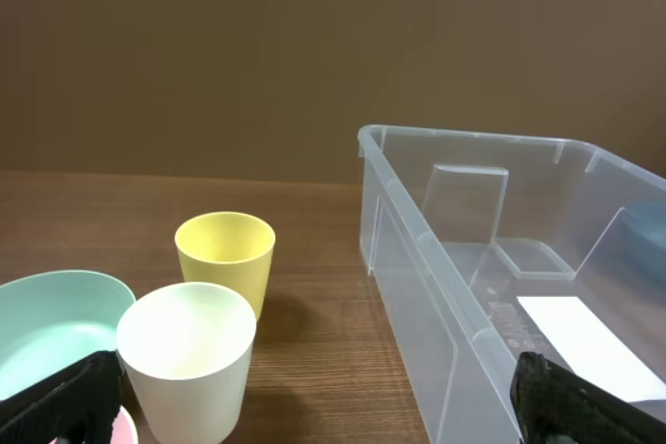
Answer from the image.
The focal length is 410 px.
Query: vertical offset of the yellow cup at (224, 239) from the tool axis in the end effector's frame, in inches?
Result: 3.7 in down
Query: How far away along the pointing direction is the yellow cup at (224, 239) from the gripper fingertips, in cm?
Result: 24.3 cm
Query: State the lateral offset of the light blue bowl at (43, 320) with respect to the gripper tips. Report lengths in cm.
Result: 21.7 cm left
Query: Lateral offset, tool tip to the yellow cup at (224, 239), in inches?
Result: 3.3 in left
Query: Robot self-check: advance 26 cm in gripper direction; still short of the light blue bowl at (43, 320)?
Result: No
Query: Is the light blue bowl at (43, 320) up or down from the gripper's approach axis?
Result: Down
